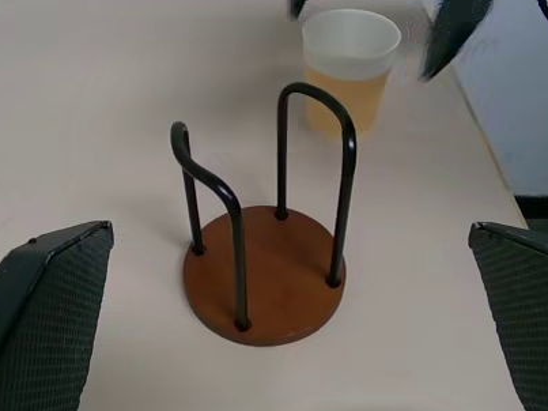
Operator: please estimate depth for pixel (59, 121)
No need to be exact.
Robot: 17 inches
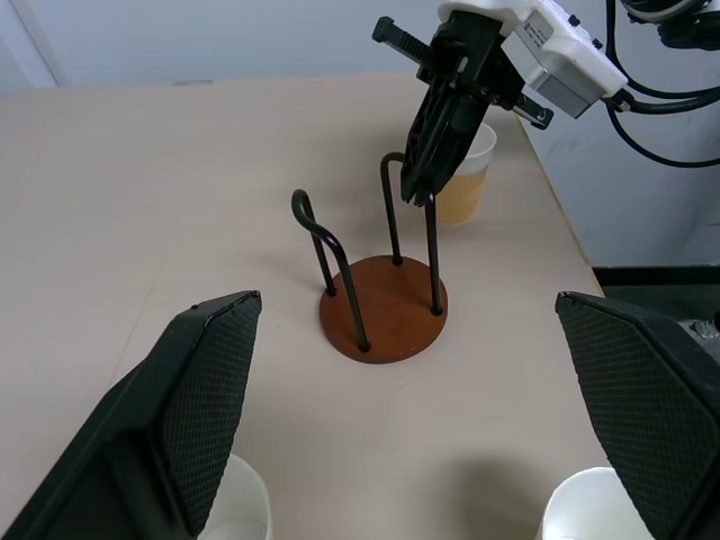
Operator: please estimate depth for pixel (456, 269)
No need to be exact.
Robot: 15 inches
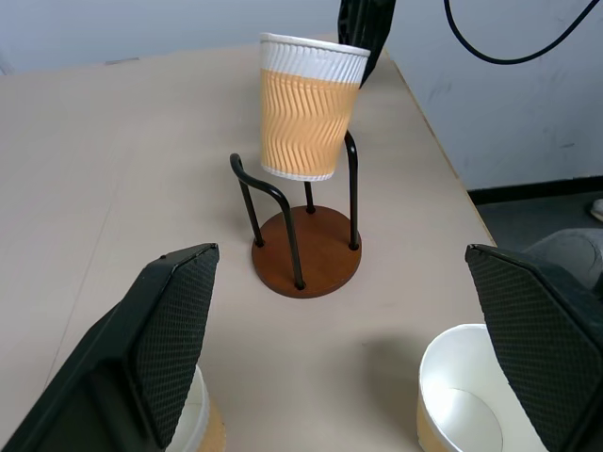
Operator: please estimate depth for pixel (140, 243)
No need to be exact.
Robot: 14 inches
